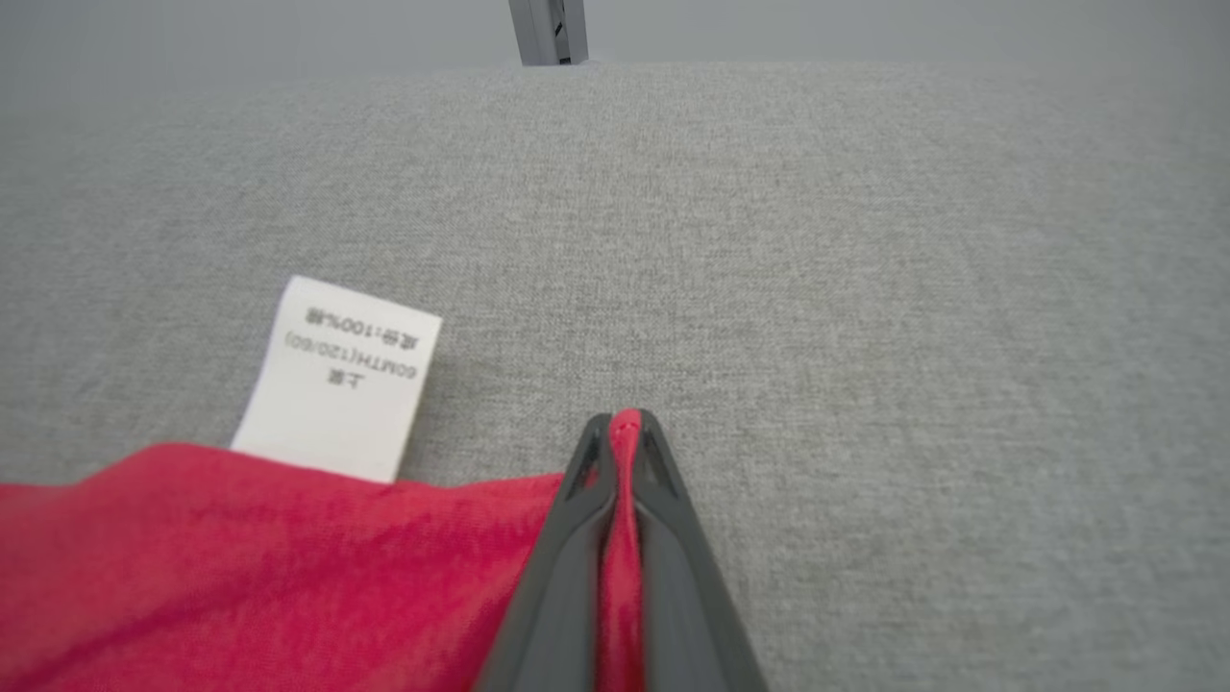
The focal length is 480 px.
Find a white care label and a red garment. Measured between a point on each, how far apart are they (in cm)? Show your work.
White care label: at (352, 342), depth: about 8.2 cm
Red garment: at (215, 570), depth: about 7.4 cm
Difference across the image: about 4.1 cm
Depth difference = 8.2 - 7.4 = 0.8 cm
Straight-line distance = sqrt(difference across the image^2 + depth difference^2) = sqrt(4.1^2 + 0.8^2) = 4.2 cm
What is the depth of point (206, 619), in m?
0.07
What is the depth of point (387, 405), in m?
0.08
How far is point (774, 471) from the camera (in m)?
0.09
